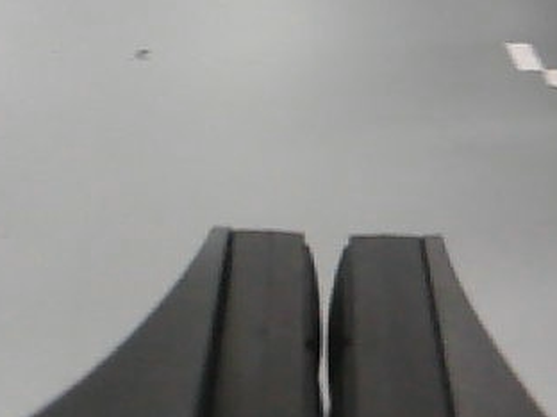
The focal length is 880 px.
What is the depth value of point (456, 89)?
about 153.0 cm
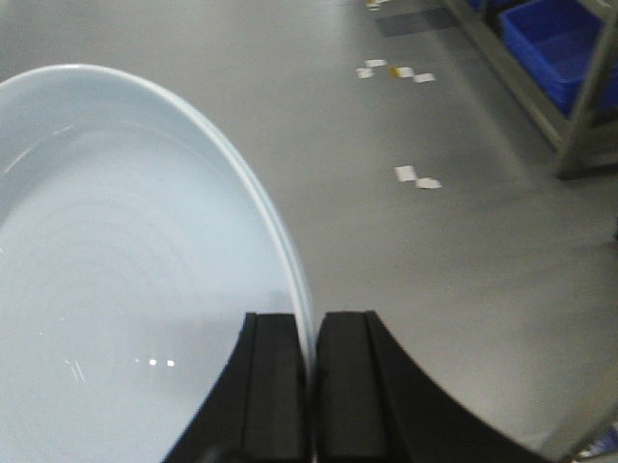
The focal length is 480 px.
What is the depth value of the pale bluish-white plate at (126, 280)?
about 18.6 cm
